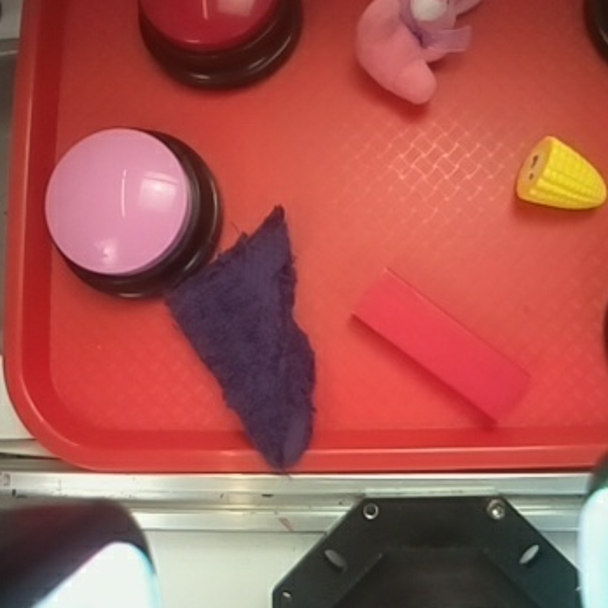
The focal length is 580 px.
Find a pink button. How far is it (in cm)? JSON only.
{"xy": [119, 200], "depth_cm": 26.6}
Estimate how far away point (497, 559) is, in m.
0.272
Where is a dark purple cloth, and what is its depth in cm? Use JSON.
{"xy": [254, 331], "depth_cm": 28.6}
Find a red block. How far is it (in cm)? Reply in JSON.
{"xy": [441, 345], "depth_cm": 28.7}
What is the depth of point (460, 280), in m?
0.298
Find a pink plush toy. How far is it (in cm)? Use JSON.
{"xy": [420, 30], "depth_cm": 27.8}
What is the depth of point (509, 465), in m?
0.287
